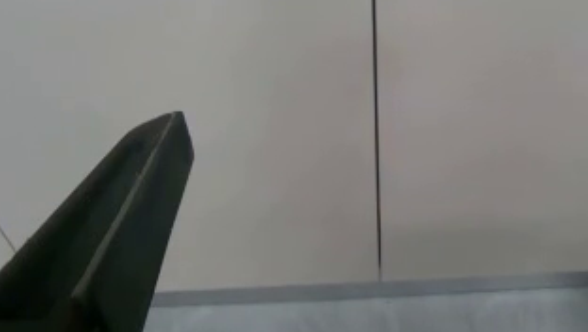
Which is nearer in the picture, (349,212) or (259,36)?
(259,36)

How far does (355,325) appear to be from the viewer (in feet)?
2.724

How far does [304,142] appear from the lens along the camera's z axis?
0.562 meters

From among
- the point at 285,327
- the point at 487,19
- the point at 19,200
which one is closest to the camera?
the point at 487,19

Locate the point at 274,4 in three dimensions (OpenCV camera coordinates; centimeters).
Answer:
(-1.3, -12.0, 45.9)

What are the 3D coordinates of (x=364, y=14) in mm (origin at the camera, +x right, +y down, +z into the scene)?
(55, -116, 462)

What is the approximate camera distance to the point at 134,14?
0.468m

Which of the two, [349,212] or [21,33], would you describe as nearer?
[21,33]

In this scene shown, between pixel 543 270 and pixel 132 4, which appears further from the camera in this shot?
pixel 543 270

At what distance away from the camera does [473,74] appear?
19.71 inches

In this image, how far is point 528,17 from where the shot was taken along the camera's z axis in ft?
1.500

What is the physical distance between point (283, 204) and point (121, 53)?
221mm

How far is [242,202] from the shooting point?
2.050 ft

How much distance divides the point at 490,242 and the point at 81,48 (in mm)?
459

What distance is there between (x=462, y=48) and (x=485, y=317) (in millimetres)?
466

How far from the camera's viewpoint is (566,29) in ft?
1.522

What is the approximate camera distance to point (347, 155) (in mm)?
574

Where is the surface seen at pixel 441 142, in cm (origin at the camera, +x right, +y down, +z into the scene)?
(14.0, -2.3, 55.9)

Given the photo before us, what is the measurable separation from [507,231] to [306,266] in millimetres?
232

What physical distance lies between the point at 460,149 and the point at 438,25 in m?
0.144

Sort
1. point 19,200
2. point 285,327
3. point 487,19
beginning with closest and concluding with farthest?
1. point 487,19
2. point 19,200
3. point 285,327

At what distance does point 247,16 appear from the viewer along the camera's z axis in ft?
1.529

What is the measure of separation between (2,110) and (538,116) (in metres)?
0.460
